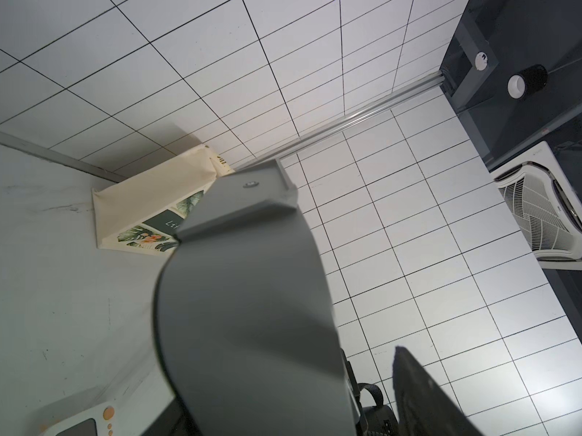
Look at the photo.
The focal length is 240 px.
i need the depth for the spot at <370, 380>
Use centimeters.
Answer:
66.2
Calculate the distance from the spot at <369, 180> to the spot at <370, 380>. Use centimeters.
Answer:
53.9
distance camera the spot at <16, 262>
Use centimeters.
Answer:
39.1
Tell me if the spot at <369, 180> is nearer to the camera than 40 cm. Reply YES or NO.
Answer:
NO
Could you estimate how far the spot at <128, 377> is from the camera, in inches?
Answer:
18.9
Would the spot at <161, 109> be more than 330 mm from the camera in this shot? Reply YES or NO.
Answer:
YES
